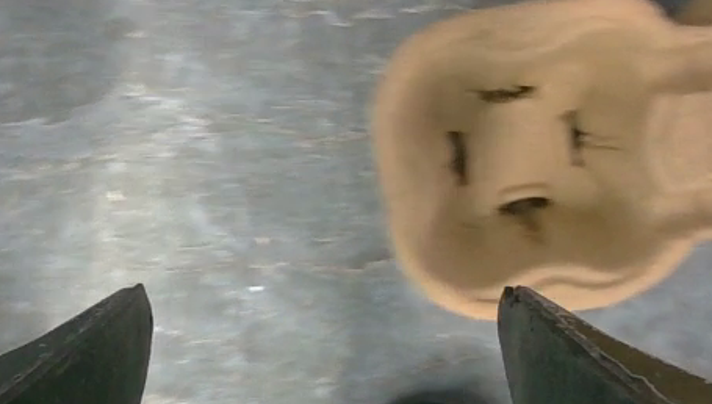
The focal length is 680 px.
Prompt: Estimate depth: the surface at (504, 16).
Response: 21.7 cm

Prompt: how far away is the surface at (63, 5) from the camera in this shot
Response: 29.8 cm

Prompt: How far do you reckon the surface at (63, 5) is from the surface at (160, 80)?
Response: 5.3 cm

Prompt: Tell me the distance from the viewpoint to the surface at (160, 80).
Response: 30.4 cm

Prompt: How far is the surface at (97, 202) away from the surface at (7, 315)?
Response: 7.9 cm

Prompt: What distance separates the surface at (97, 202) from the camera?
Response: 31.7 cm

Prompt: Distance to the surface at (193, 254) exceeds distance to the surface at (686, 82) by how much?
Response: 9.5 cm

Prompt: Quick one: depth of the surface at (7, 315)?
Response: 33.1 cm

